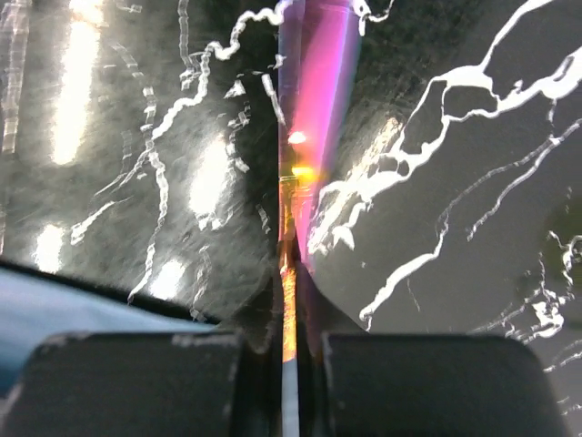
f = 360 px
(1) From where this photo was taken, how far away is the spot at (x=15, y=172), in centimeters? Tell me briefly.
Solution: The spot at (x=15, y=172) appears at a camera distance of 12.6 cm.
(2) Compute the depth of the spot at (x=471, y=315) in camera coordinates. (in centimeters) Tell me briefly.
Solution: The camera is separated from the spot at (x=471, y=315) by 18.2 cm.
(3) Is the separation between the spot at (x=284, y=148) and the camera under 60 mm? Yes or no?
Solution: No
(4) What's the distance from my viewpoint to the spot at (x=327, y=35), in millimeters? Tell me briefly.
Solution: Seen from the camera, the spot at (x=327, y=35) lies at a depth of 105 mm.
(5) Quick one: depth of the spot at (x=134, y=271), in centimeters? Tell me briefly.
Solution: The camera sees the spot at (x=134, y=271) at a depth of 15.6 cm.
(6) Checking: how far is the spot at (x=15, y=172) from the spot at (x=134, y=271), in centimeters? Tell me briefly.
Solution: The estimated distance from the spot at (x=134, y=271) to the spot at (x=15, y=172) is 5.8 cm.
